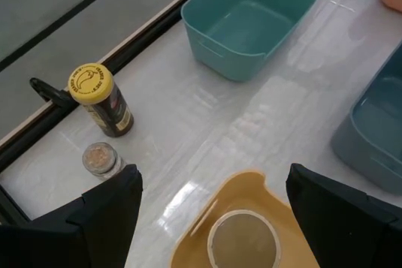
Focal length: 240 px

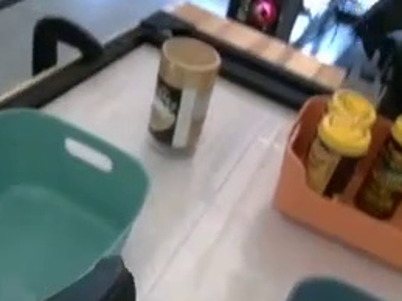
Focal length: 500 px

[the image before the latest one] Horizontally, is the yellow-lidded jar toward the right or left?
left

